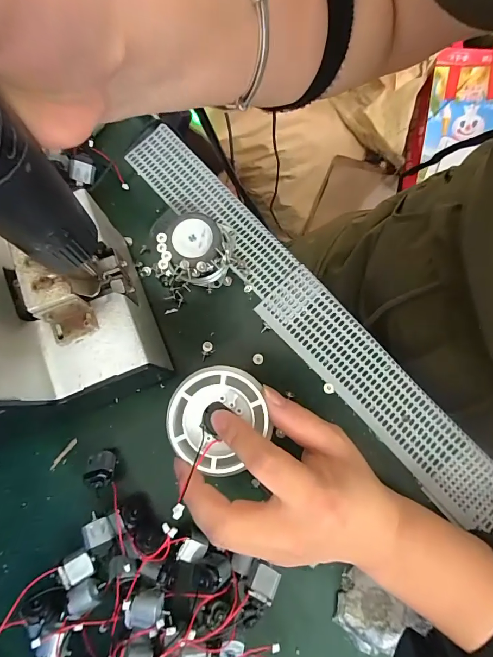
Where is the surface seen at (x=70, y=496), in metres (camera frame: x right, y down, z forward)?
(-0.132, 0.126, 0.267)

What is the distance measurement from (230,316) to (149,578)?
0.192m

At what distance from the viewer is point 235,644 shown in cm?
22.8

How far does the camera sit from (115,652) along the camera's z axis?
9.06 inches

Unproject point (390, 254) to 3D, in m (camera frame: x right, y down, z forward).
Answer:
(0.147, -0.075, 0.362)

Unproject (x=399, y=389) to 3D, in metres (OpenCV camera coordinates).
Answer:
(0.118, 0.047, 0.275)

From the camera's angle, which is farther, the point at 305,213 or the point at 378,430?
the point at 305,213

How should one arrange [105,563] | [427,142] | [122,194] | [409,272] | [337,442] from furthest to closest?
[427,142]
[409,272]
[122,194]
[105,563]
[337,442]

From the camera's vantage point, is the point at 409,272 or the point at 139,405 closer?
the point at 139,405

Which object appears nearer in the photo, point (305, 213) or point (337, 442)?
point (337, 442)

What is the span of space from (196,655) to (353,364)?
217mm

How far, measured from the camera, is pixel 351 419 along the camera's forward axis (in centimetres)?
27.5

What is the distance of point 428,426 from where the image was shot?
0.270m

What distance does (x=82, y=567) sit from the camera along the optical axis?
245mm

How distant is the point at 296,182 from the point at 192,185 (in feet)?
2.057

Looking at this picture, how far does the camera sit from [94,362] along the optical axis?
0.674 ft

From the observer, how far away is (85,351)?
0.678 ft

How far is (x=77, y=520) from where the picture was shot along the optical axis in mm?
261

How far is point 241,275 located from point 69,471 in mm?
204

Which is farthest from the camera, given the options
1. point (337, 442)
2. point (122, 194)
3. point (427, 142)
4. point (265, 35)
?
point (427, 142)

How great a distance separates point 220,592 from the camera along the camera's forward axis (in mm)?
237

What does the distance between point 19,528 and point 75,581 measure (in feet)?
0.202

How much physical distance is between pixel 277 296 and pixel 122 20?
0.202 meters
